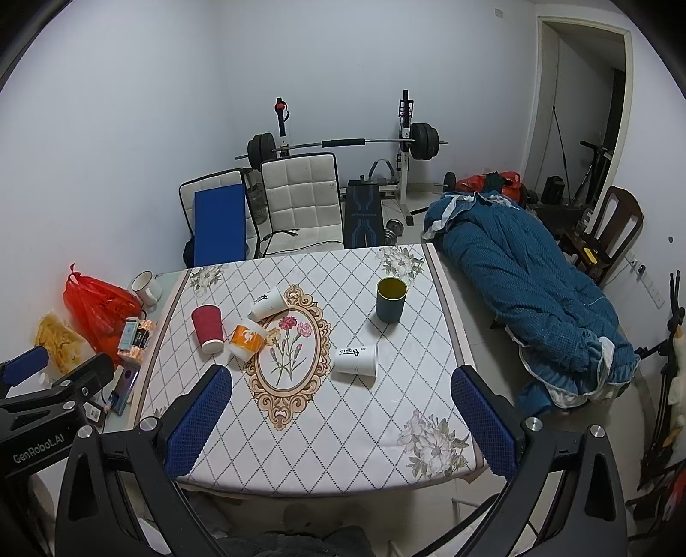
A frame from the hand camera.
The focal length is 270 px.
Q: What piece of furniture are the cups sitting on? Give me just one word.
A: Table
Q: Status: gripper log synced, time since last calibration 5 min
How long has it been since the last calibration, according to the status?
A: 5 minutes
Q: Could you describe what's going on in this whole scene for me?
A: A room with white walls has a table in the middle, covered by a white cloth with a diamond pattern and flowers, and several cups are standing or lying on it. Behind the table are white padded chairs and a barbell on a rack, while a big blue quilt is draped over something on the right. Black gripper jaws with blue pads reach in from the bottom of the view.
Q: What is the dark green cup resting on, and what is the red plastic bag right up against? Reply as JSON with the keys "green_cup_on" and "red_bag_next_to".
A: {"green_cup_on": "table covered with a patterned tablecloth", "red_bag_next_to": "white wall"}
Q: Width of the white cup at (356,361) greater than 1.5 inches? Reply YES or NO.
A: YES
